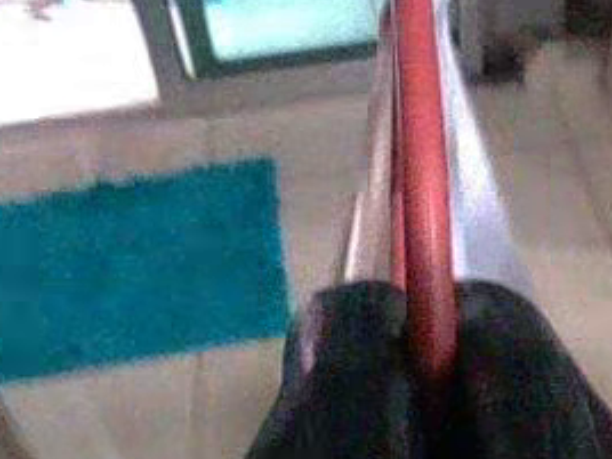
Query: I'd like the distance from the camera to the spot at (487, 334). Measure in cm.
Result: 8.0 centimeters
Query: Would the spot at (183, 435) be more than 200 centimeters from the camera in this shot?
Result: no
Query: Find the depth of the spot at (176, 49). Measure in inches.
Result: 54.1 inches
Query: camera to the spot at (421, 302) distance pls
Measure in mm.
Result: 82 millimeters
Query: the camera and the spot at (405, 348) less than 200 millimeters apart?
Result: yes
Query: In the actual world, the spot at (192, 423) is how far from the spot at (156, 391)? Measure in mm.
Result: 62 millimeters
